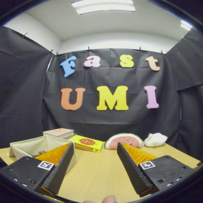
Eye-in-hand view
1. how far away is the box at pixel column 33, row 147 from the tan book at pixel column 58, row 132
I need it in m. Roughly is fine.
Around 0.41 m
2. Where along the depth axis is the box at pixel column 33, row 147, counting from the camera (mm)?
Around 310 mm
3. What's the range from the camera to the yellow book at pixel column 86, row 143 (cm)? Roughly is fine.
Around 63 cm
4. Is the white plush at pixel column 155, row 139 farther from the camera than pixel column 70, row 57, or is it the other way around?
Pixel column 70, row 57
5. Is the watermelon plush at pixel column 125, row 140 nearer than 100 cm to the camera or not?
Yes
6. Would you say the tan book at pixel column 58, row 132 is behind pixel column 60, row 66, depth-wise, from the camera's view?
No
